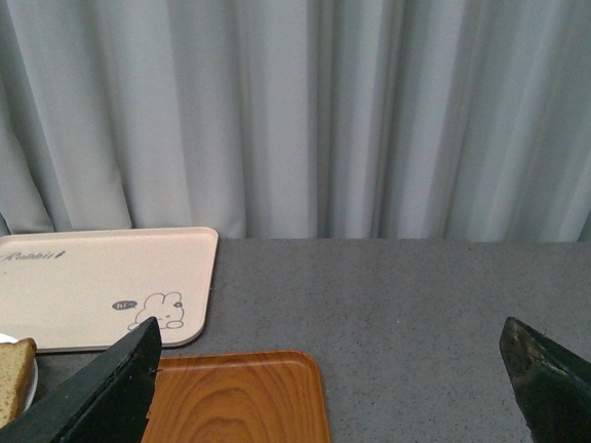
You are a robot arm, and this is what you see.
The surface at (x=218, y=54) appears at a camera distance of 562 mm.
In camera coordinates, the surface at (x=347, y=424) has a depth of 385 mm.
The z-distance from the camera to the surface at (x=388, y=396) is 414 mm.
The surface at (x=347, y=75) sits 605 mm from the camera.
